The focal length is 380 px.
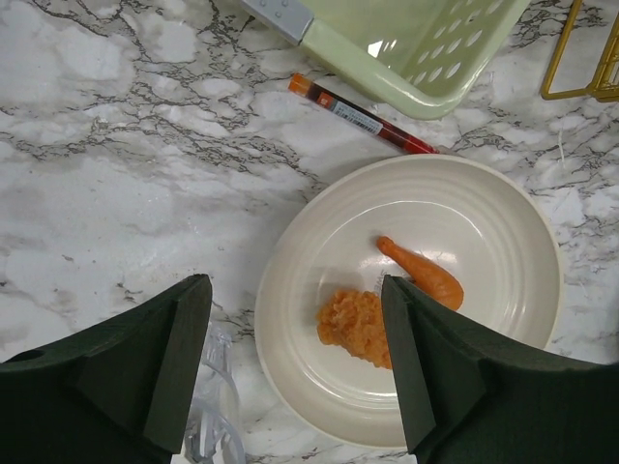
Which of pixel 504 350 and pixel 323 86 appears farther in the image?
pixel 323 86

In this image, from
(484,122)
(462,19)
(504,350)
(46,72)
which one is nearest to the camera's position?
(504,350)

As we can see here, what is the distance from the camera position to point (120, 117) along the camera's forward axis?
210mm

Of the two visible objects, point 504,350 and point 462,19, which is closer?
point 504,350

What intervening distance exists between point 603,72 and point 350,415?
0.854ft

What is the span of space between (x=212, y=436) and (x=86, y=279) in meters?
0.125

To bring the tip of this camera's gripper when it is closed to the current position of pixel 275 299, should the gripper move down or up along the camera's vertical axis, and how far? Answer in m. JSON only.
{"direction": "down", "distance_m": 0.020}

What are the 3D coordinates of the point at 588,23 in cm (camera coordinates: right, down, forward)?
(16.9, -13.1, 23.0)

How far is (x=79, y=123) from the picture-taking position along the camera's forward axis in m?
0.208

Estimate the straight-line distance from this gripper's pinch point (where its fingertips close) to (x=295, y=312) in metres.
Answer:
0.110

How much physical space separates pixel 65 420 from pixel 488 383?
7.0cm

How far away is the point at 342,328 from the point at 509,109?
0.172 meters

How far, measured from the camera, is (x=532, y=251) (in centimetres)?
25.5

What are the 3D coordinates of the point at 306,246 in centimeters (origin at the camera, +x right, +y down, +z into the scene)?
(-0.4, 0.6, 24.3)

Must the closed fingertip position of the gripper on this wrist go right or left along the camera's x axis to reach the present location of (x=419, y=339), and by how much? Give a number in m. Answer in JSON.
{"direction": "right", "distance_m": 0.035}

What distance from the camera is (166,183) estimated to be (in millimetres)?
222

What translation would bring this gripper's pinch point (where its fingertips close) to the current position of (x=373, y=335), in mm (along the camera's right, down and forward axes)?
(42, 39, 72)

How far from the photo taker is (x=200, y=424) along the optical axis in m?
0.240

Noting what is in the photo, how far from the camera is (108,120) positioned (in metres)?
0.210

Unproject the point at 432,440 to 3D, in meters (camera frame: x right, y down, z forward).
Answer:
(0.029, 0.049, 0.090)

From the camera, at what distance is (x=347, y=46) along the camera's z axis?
13.9 centimetres

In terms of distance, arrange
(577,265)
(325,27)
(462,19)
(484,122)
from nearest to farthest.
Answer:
(325,27) < (462,19) < (484,122) < (577,265)

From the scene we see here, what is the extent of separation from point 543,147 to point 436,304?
0.648 feet

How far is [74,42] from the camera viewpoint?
19.8 centimetres

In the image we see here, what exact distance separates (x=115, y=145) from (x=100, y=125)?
0.043ft

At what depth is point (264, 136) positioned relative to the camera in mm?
223

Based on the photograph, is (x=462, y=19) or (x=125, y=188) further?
(x=125, y=188)
